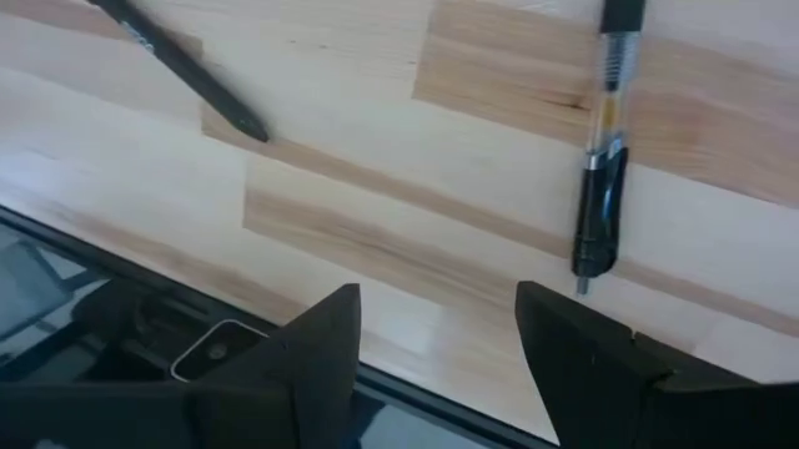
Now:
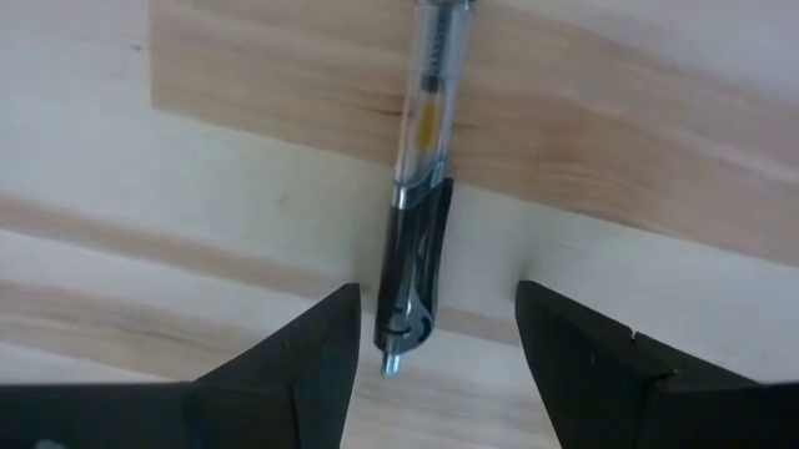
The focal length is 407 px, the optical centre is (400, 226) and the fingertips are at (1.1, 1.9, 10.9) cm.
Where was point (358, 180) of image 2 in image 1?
[544, 151]
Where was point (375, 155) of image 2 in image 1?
[559, 134]
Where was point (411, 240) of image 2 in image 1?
[599, 192]
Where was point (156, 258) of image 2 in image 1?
[392, 195]
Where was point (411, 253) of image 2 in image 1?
[599, 202]
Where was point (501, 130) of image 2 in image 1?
[646, 120]
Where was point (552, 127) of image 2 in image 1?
[684, 119]
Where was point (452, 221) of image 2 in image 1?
[626, 181]
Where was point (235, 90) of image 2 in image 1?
[467, 89]
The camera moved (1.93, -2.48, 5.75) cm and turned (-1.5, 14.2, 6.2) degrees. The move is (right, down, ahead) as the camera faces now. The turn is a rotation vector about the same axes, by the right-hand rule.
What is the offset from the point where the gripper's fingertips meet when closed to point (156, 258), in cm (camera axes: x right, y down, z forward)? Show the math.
In image 1: (392, 195)
Lens distortion: small
With the camera's turn undone = (392, 195) rotated by (1.5, -14.2, -6.2) degrees = (284, 190)
Disparity in x = 284 - 156 = 128 px
Pixels from centre = 284 - 400 = -116 px
Depth = (focal length · move right - pixels from centre · move ahead) / disparity = (407 · 1.93 - (-116) · 5.75) / 128 = (785.51 - (-667)) / 128 = 1452.51 / 128 = 11.3 cm
Right of the camera = (x - centre x) · depth / focal length = (156 - 400) · 11.3 / 407 = -6.8 cm
Down from the camera = (y - centre y) · depth / focal length = (258 - 226) · 11.3 / 407 = 0.9 cm
Offset = (right, down, depth) - fingertips = (-6.8, 0.9, 11.3) - (1.1, 1.9, 10.9) = (-7.9, -1.0, 0.4) cm
Is that point where the fingertips would close? no
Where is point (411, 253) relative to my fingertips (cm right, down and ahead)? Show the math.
In image 1: (599, 202)
Lens distortion: small
With the camera's turn undone = (599, 202) rotated by (1.5, -14.2, -6.2) degrees = (482, 179)
Disparity in y = 179 - 253 = -74 px
Pixels from centre = 179 - 226 = -47 px
Depth = (focal length · move down - pixels from centre · move ahead) / disparity = (407 · (-2.48) - (-47) · 5.75) / (-74) = (-1009.36 - (-270.25)) / (-74) = -739.11 / (-74) = 10.0 cm
Right of the camera = (x - centre x) · depth / focal length = (411 - 400) · 10.0 / 407 = 0.3 cm
Down from the camera = (y - centre y) · depth / focal length = (253 - 226) · 10.0 / 407 = 0.7 cm
Offset = (right, down, depth) - fingertips = (0.3, 0.7, 10.0) - (1.1, 1.9, 10.9) = (-0.8, -1.2, -0.9) cm
Is that point where the fingertips would close? maybe
